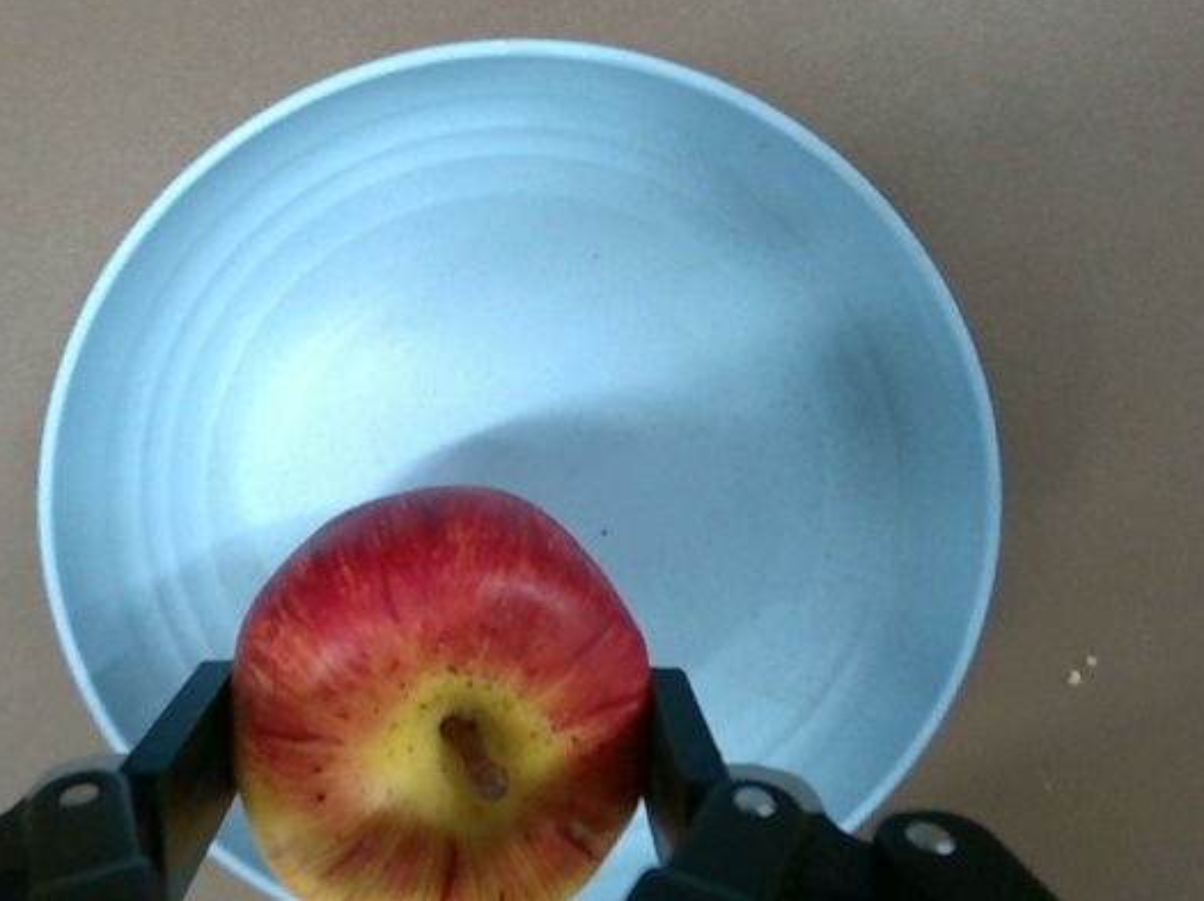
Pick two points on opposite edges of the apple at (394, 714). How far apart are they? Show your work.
Real size ≈ 6.4 cm
Opposite edges: (232, 714), (643, 714)
Apparent size = 643 - 232 = 411 px
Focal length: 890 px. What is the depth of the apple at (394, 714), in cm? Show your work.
Distance from the camera = focal length × real size / apparent size = 890 × 6.4 / 411 = 13.9 cm
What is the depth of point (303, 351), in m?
0.199
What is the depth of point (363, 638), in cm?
13.0
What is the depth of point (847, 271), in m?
0.184
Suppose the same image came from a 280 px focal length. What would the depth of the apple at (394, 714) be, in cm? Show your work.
Distance from the camera = focal length × real size / apparent size = 280 × 6.4 / 411 = 4.4 cm
